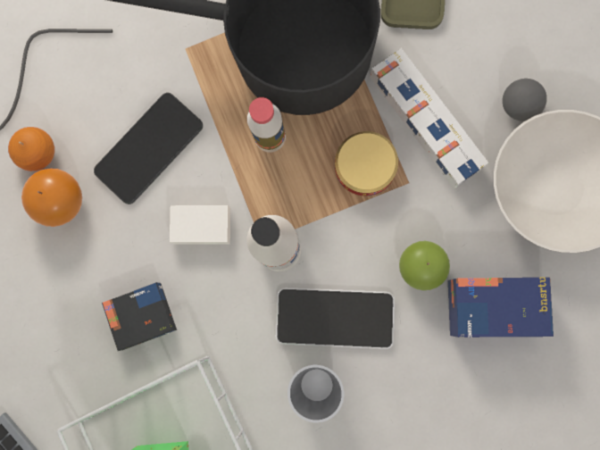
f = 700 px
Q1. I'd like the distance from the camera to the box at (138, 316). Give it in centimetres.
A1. 94.2 cm

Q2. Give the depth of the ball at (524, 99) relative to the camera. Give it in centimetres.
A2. 93.1 cm

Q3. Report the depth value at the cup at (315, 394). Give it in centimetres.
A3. 94.5 cm

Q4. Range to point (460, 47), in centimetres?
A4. 100.0 cm

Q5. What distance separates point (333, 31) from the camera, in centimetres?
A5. 100.5 cm

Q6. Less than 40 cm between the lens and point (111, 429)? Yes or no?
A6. No

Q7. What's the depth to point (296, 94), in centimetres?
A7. 89.0 cm

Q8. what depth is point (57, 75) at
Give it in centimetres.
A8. 101.8 cm

